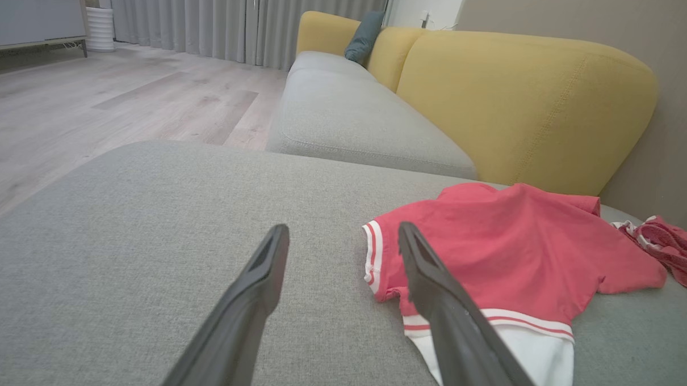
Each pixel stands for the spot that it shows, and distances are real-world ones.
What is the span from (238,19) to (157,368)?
394.2 centimetres

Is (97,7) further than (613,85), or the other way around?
(97,7)

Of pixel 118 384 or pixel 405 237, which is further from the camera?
pixel 118 384

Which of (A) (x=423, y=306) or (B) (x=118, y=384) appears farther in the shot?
(B) (x=118, y=384)

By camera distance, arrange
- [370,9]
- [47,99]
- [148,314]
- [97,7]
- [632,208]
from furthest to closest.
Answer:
[370,9]
[97,7]
[47,99]
[632,208]
[148,314]

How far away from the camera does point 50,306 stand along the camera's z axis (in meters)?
0.179

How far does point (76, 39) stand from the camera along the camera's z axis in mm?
2205

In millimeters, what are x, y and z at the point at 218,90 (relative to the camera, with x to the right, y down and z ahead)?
(-955, -784, 2142)

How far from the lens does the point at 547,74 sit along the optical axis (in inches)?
25.25

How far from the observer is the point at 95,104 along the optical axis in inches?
57.12

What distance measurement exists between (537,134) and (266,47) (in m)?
3.547

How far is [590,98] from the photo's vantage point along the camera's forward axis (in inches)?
23.61

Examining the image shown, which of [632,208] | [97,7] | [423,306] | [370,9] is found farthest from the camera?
[370,9]

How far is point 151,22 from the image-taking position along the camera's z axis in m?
3.179

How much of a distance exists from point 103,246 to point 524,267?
39.3cm

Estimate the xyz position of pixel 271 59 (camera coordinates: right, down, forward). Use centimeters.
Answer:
(-90.7, -167.1, 353.0)

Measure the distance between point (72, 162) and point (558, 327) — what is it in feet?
4.529

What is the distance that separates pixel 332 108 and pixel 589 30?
0.862 meters

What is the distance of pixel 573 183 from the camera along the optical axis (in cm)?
70.7

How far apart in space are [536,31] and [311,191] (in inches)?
49.24

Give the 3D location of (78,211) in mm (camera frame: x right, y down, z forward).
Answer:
(-265, 18, 264)

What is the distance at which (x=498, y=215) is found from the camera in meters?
0.311

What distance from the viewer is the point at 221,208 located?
11.80 inches
